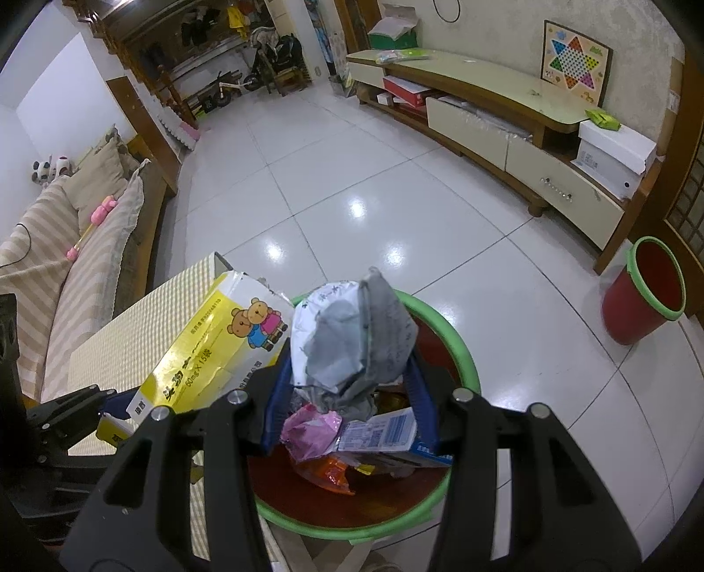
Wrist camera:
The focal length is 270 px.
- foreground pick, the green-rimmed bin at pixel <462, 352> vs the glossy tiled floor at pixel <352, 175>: The green-rimmed bin
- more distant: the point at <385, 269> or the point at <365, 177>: The point at <365, 177>
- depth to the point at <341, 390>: 9.1 cm
